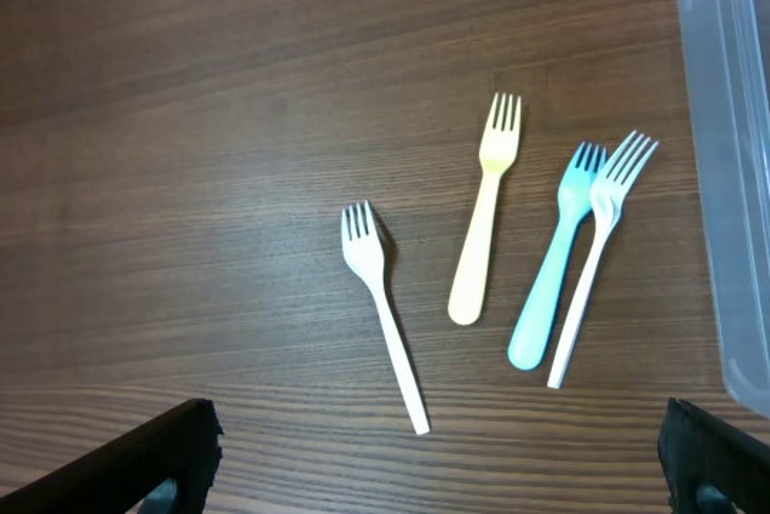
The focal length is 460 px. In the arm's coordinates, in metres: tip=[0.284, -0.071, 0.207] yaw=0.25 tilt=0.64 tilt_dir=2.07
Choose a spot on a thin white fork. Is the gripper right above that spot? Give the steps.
Thin white fork: at (616, 177)
Where the gripper would land: (499, 362)
Error right in the picture ≈ 0.079 m
Error up in the picture ≈ 0.119 m
Picture right, in the arm's axes = (cos(yaw), sin(yaw)) = (cos(0.25), sin(0.25)) = (0.969, 0.247)
Picture up, in the arm's axes = (-sin(yaw), cos(yaw)) = (-0.247, 0.969)
Move = error right × picture right + error up × picture up = 0.079 × (0.969, 0.247) + 0.119 × (-0.247, 0.969) = (0.047, 0.135) m
Target = tip + move = (0.284, -0.071) + (0.047, 0.135) = (0.331, 0.064) m
Distance to move = √(0.047² + 0.135²) = 0.143 m
Lined up (within 0.02 m)? 0.143 ≥ 0.02, so no
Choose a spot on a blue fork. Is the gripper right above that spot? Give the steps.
Blue fork: at (536, 316)
Where the gripper would land: (499, 362)
Error right in the picture ≈ 0.025 m
Error up in the picture ≈ 0.030 m
Picture right, in the arm's axes = (cos(yaw), sin(yaw)) = (cos(0.25), sin(0.25)) = (0.969, 0.247)
Picture up, in the arm's axes = (-sin(yaw), cos(yaw)) = (-0.247, 0.969)
Move = error right × picture right + error up × picture up = 0.025 × (0.969, 0.247) + 0.030 × (-0.247, 0.969) = (0.017, 0.035) m
Target = tip + move = (0.284, -0.071) + (0.017, 0.035) = (0.301, -0.036) m
Distance to move = √(0.017² + 0.035²) = 0.039 m
Lined up (within 0.02 m)? 0.039 ≥ 0.02, so no
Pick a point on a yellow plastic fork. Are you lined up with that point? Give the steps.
Yellow plastic fork: at (502, 127)
Where the gripper would land: (499, 362)
Error right in the picture ≈ 0.005 m
Error up in the picture ≈ 0.161 m
Picture right, in the arm's axes = (cos(yaw), sin(yaw)) = (cos(0.25), sin(0.25)) = (0.969, 0.247)
Picture up, in the arm's axes = (-sin(yaw), cos(yaw)) = (-0.247, 0.969)
Move = error right × picture right + error up × picture up = 0.005 × (0.969, 0.247) + 0.161 × (-0.247, 0.969) = (-0.035, 0.157) m
Target = tip + move = (0.284, -0.071) + (-0.035, 0.157) = (0.249, 0.086) m
Distance to move = √((-0.035)² + 0.157²) = 0.161 m
Lined up (within 0.02 m)? 0.161 ≥ 0.02, so no
